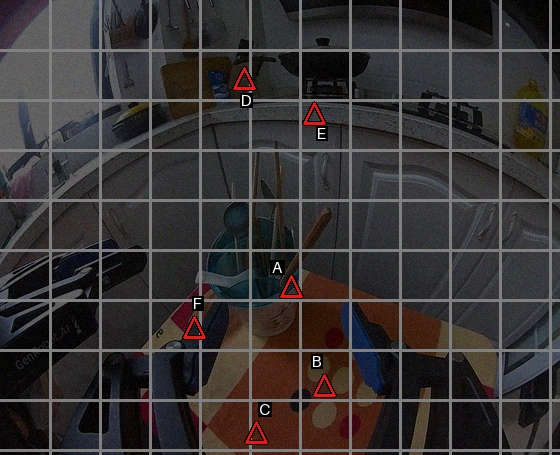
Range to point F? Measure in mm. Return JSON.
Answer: {"answer_mm": 90}
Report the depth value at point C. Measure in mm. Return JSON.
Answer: {"answer_mm": 205}
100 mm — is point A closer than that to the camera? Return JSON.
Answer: {"answer": false}
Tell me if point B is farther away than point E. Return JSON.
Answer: {"answer": false}
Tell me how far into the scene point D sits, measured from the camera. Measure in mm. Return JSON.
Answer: {"answer_mm": 760}
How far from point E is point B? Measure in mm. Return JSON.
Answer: {"answer_mm": 527}
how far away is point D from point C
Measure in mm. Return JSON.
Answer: {"answer_mm": 1176}
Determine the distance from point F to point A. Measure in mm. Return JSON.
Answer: {"answer_mm": 158}
